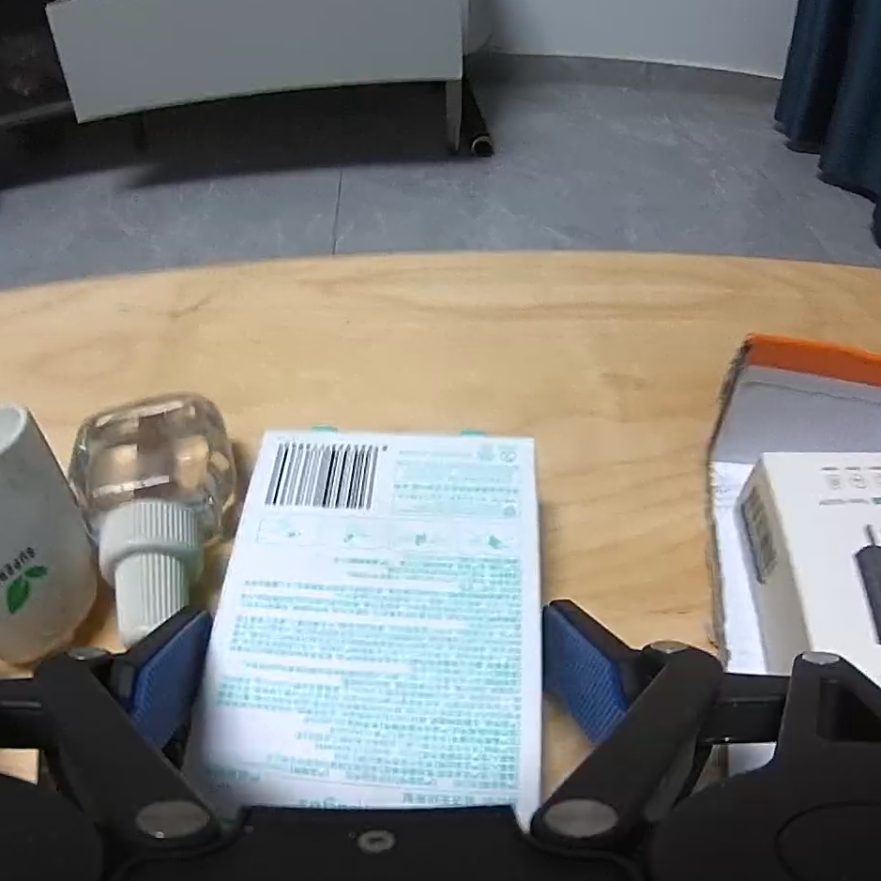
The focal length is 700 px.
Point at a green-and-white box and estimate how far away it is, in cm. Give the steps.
Pixel: (382, 599)
Opposite edges: (215, 618), (541, 627)
Size in the image = sqrt((541 - 215)**2 + (627 - 618)**2) = 326 px
Actual size ~ 6.5 cm
Distance = focal length * actual size / size in the image = 700 * 6.5 / 326 = 14.0 cm
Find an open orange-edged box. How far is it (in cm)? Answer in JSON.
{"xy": [870, 392], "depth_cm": 16.1}
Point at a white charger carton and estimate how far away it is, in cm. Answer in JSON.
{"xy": [860, 561], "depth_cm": 14.0}
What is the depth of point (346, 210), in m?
1.031
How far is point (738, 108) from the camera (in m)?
1.291
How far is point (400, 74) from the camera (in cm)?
91.8
